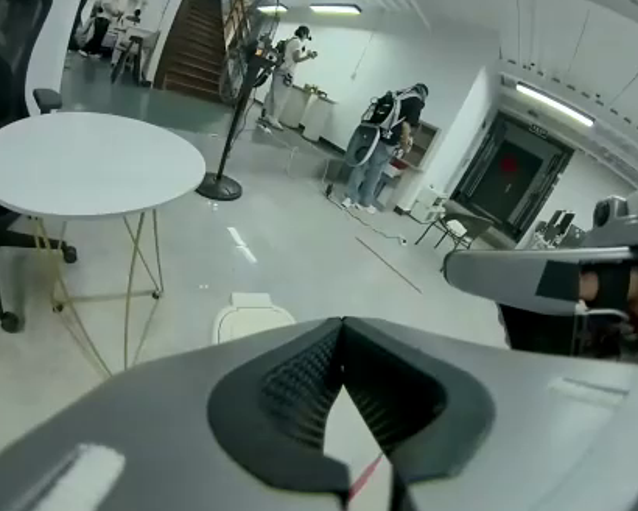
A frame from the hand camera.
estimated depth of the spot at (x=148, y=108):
1671 mm
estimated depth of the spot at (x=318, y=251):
1666 mm
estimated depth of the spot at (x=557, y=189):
3174 mm
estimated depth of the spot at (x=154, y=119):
1534 mm
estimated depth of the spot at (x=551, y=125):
2662 mm
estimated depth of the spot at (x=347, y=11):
2385 mm
